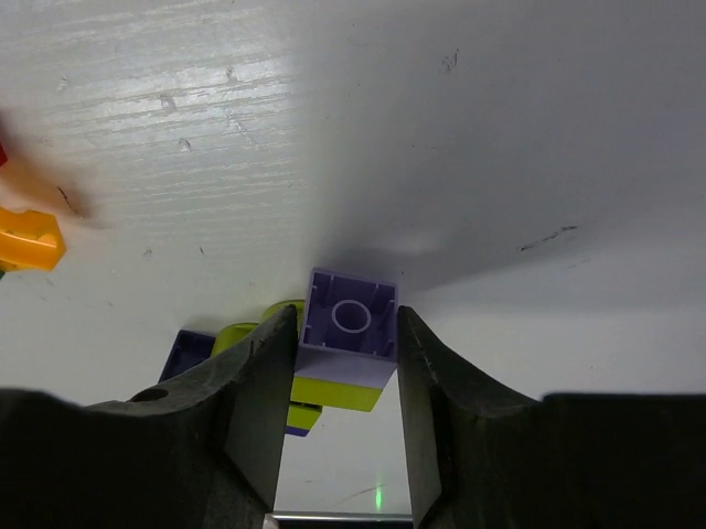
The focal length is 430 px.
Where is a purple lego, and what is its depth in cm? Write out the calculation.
Pixel: (349, 336)
Edge pixels: (343, 382), (359, 279)
Apparent size = √((359 - 343)² + (382 - 279)²) = 104 px
Real size ≈ 3.6 cm
Distance from the camera = focal length × real size / apparent size = 430 × 3.6 / 104 = 14.9 cm
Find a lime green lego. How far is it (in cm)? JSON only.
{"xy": [307, 390], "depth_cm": 15.2}
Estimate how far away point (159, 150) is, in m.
0.118
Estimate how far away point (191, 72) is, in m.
0.101
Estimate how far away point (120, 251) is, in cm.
15.0
